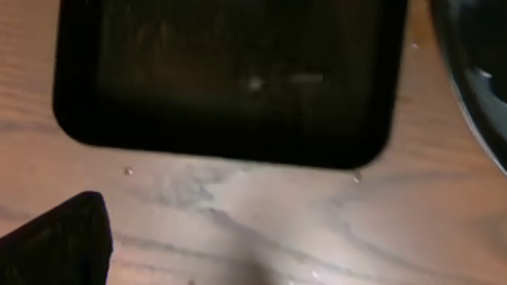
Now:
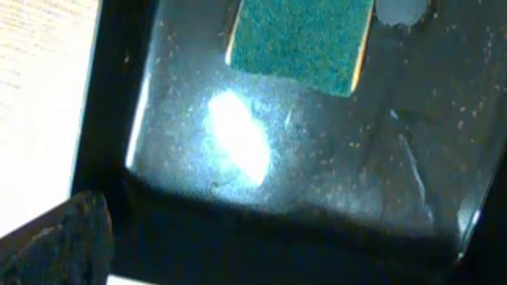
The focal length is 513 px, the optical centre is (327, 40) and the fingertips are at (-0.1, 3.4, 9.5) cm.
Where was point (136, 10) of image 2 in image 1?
out of view
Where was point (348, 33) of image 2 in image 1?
out of view
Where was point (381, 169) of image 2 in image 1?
[292, 59]
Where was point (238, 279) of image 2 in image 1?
[202, 149]
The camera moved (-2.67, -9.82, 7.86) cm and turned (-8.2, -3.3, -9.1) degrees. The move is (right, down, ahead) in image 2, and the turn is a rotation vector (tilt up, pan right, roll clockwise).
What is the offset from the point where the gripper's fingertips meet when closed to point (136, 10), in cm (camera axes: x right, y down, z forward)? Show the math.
Match in image 1: out of view, so can't triangulate
Estimated depth ≈ 20.8 cm
Right of the camera = (x − centre x) × depth ÷ focal length = (136 − 327) × 20.8 ÷ 513 = -7.7 cm
Down from the camera = (y − centre y) × depth ÷ focal length = (10 − 40) × 20.8 ÷ 513 = -1.2 cm
From the fingertips = (right, down, depth) − fingertips = (-7.7, -1.2, 20.8) − (-0.1, 3.4, 9.5) = (-7.6, -4.6, 11.3) cm
Between the fingers? no
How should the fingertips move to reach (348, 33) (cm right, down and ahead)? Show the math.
Match in image 1: out of view, so can't triangulate
Estimated depth ≈ 19.7 cm
Right of the camera = (x − centre x) × depth ÷ focal length = (348 − 327) × 19.7 ÷ 513 = 0.8 cm
Down from the camera = (y − centre y) × depth ÷ focal length = (33 − 40) × 19.7 ÷ 513 = -0.3 cm
From the fingertips = (right, down, depth) − fingertips = (0.8, -0.3, 19.7) − (-0.1, 3.4, 9.5) = (0.9, -3.7, 10.2) cm
Between the fingers? no
